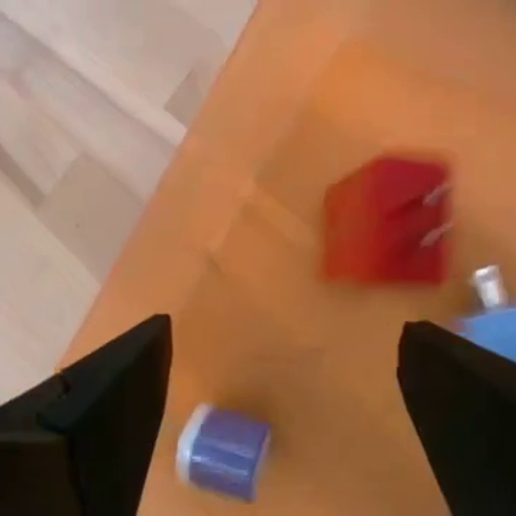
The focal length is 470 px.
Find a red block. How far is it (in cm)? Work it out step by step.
Location: (387, 217)
Opposite edges: (387, 155), (387, 284)
Size in the image = 284 − 155 = 129 px
Physical size ≈ 4.7 cm
Depth = focal length × physical size ÷ size in the image = 470 × 4.7 ÷ 129 = 17.1 cm
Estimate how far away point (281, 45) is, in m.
0.235
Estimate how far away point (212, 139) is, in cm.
24.1
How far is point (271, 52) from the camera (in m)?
0.236
